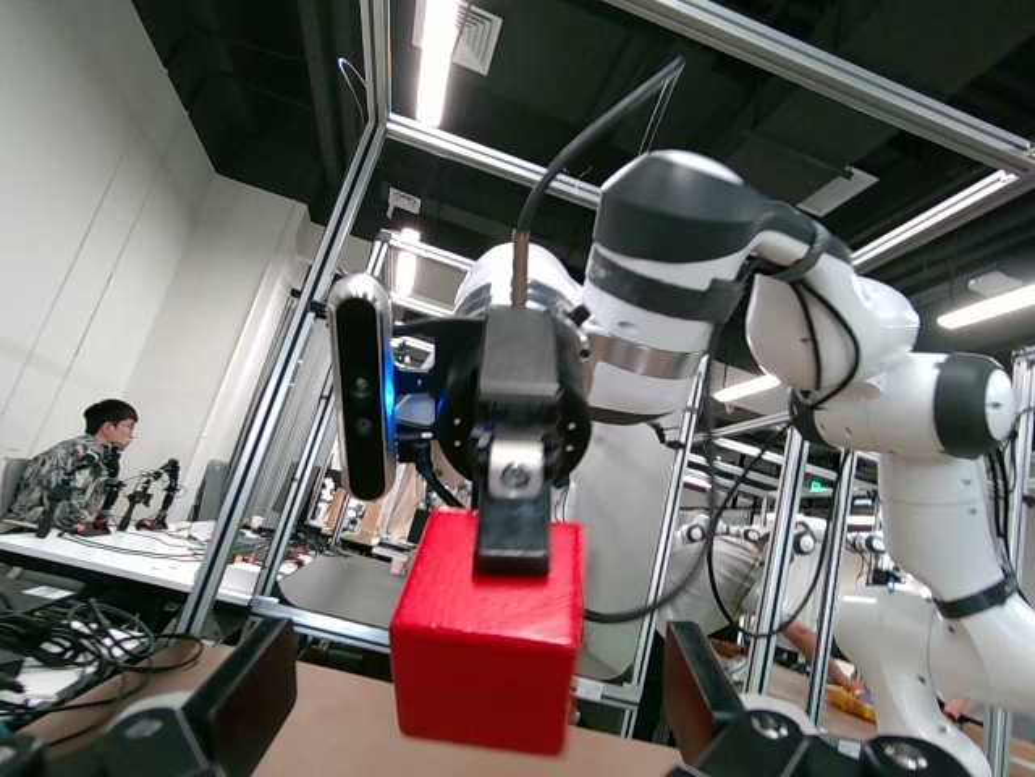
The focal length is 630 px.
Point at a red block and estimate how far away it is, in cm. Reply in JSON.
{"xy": [482, 643], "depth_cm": 14.9}
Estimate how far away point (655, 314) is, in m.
0.423
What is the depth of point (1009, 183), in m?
1.109
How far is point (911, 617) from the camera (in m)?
0.742
